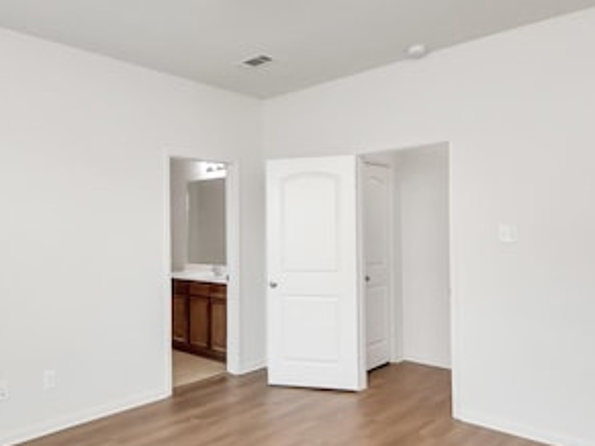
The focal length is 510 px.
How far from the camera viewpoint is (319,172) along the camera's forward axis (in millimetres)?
4415

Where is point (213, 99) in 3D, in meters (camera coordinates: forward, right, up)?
(4.53, -0.78, 1.11)

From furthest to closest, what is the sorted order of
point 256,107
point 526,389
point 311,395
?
point 256,107, point 311,395, point 526,389

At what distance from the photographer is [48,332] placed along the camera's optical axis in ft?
10.8

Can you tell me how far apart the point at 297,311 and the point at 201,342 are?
1430 mm

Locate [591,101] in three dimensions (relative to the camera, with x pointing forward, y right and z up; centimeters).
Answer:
(321, 173, 72)

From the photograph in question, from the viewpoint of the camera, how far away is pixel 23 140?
10.5 ft

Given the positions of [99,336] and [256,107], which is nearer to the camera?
[99,336]

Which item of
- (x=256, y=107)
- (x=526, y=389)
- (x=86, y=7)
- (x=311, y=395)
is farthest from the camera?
(x=256, y=107)

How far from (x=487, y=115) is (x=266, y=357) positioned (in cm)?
285

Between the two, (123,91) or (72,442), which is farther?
(123,91)

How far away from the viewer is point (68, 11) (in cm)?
292

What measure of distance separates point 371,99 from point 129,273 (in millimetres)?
2402

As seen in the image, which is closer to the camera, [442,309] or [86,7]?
[86,7]

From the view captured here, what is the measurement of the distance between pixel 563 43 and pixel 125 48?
2866 mm

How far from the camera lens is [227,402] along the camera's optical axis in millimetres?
3944

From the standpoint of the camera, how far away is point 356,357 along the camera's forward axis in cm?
428

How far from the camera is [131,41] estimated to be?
3.43 meters

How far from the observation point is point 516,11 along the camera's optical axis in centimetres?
321

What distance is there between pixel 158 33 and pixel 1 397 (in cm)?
256

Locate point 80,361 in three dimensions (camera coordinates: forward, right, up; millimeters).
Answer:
(3466, -1562, -989)

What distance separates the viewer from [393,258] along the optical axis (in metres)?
5.24

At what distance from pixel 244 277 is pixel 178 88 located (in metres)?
1.79
